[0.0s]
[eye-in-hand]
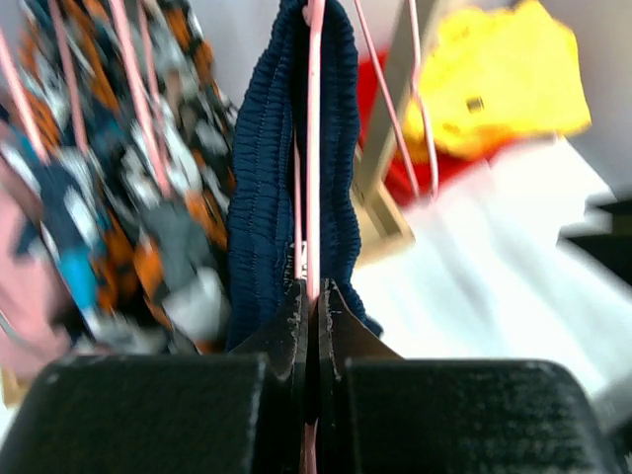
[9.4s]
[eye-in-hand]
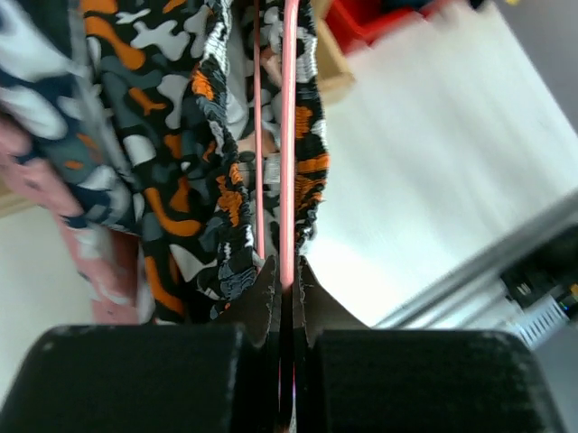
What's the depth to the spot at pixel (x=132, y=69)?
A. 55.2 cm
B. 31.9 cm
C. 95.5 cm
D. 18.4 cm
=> D.
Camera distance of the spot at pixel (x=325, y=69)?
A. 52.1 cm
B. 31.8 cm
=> A.
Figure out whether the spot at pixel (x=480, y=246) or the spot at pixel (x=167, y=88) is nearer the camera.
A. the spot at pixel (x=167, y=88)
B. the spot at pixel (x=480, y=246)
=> A.
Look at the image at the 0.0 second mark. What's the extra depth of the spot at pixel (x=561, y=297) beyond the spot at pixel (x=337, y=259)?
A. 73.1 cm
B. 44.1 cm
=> B.
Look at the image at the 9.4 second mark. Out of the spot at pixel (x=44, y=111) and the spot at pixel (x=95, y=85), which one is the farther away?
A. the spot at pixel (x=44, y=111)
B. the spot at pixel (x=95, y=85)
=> B.
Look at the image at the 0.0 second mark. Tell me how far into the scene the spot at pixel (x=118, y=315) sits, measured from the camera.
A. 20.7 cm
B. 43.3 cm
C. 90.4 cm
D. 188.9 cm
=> A.
